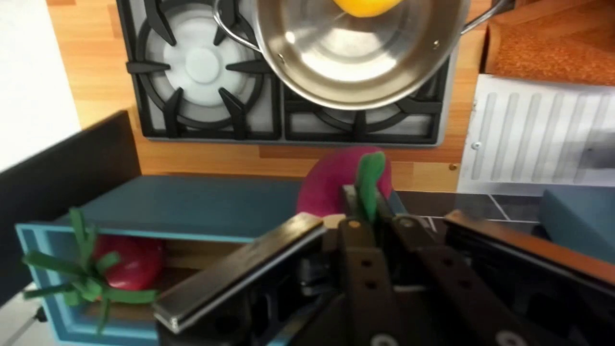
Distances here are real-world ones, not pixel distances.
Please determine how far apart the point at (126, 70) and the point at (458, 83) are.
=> Close to 0.306 m.
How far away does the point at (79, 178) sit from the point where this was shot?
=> 0.325 m.
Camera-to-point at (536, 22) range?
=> It's about 0.311 m away.
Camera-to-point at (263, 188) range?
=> Roughly 0.338 m.
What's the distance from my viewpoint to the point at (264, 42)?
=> 0.225 m.
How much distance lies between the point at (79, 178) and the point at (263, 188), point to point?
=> I'd say 0.168 m.
